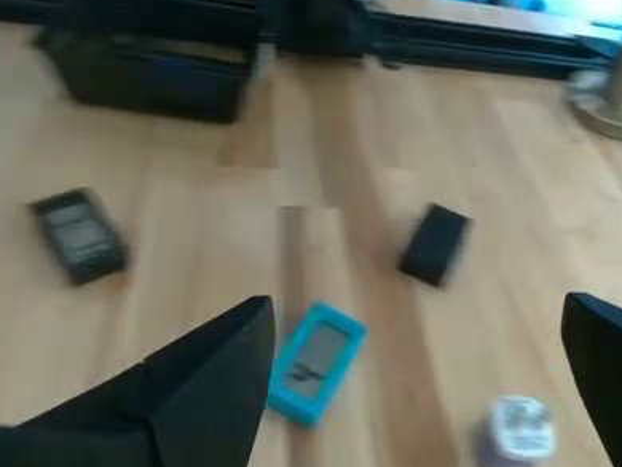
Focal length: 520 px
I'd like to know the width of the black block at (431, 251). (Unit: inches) ~1.2 inches
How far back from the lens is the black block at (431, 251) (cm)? ~35.2 centimeters
